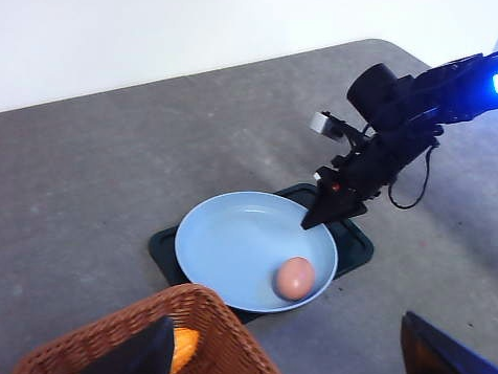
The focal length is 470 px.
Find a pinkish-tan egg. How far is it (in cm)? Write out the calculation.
Pixel: (294, 281)
Endpoints: (295, 257), (295, 299)
Span in pixels = 299 - 257 = 42 px
Actual span ~ 5.3 cm
Distance = focal length * actual span / span in pixels = 470 * 5.3 / 42 = 59.3 cm
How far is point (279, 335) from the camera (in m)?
0.540
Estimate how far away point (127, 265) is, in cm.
57.5
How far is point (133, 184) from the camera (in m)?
0.678
